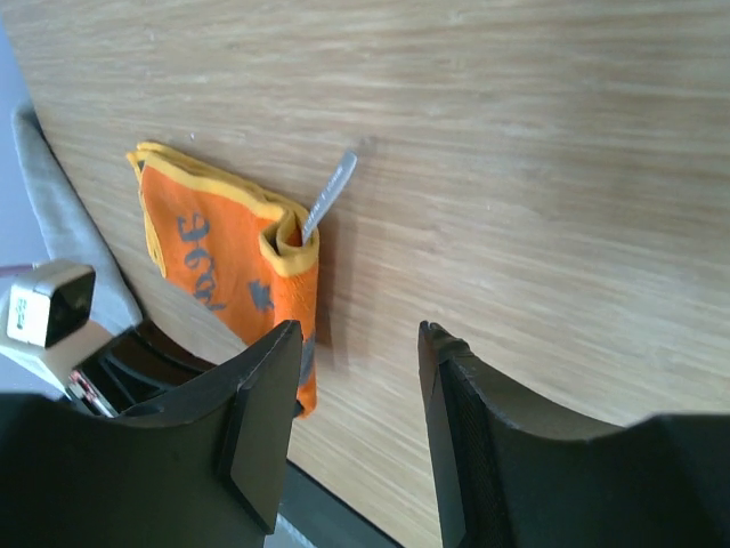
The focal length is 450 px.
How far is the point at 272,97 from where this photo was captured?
25.9 centimetres

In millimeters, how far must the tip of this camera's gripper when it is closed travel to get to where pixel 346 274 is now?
129

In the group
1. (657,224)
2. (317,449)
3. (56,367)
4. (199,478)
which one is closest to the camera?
(199,478)

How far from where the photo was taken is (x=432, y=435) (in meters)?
0.12

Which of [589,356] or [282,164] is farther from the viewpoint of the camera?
[282,164]

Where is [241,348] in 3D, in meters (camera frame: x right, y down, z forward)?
(-0.117, 0.070, 0.417)

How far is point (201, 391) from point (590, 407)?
0.18 metres

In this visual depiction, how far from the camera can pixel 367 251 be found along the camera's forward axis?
0.843ft

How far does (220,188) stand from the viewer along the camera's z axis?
11.86 inches

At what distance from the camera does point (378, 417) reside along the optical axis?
315 mm

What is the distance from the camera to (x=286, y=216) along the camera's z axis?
263mm

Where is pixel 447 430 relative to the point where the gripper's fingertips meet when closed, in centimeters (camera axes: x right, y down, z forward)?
(2.1, 1.7, -4.9)

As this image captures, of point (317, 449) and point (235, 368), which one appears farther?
point (317, 449)

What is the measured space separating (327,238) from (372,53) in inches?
4.32

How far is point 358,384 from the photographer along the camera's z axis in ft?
1.03

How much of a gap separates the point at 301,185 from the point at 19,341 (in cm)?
18.3

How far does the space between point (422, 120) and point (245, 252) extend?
6.53 inches

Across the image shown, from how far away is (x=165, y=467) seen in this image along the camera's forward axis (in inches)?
2.09

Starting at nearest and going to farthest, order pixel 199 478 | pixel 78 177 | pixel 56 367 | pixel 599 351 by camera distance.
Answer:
pixel 199 478 < pixel 599 351 < pixel 56 367 < pixel 78 177

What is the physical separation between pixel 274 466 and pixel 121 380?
7.75 inches

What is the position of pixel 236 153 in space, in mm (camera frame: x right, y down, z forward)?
(-89, -82, 303)

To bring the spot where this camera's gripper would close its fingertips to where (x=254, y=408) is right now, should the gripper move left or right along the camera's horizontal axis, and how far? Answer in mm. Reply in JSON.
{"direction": "left", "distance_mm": 19}

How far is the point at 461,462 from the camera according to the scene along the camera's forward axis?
87mm

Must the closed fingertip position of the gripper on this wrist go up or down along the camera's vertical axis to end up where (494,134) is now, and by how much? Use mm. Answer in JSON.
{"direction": "up", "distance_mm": 75}

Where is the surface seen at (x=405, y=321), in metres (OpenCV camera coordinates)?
(0.022, 0.028, 0.259)

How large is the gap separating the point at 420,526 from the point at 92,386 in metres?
0.25
